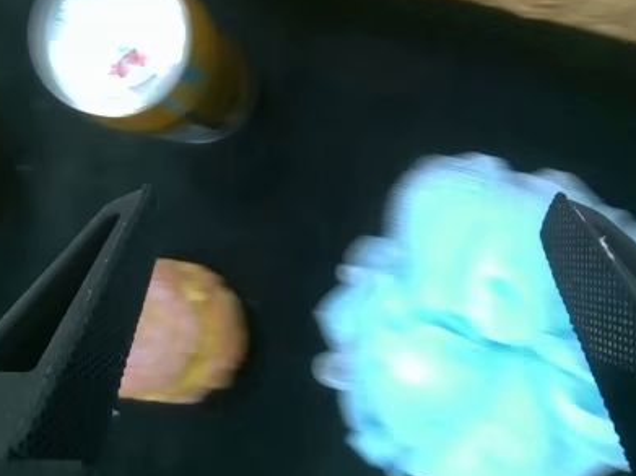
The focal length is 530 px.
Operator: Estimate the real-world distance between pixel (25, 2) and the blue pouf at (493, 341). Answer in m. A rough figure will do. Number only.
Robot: 0.30
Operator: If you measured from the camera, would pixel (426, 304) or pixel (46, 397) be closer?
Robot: pixel (46, 397)
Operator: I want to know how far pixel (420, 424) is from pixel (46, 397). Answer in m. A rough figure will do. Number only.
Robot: 0.15
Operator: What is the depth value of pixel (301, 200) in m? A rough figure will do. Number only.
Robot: 0.28
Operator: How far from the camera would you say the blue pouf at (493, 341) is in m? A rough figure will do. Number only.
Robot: 0.18
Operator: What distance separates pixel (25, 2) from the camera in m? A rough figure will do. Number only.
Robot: 0.29
